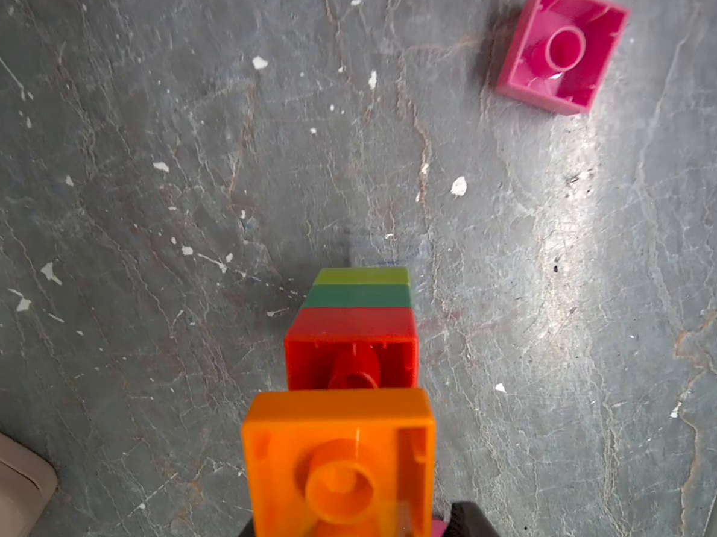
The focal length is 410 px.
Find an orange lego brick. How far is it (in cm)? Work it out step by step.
Position in the image: (340, 449)
Endpoints: (255, 534), (430, 534)
Size in the image = 430 − 255 = 175 px
Physical size ≈ 3.0 cm
Distance from the camera = focal length × physical size ÷ size in the image = 410 × 3.0 ÷ 175 = 7.0 cm
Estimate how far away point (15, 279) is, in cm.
20.1
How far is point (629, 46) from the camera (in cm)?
15.9
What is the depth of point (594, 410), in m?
0.209
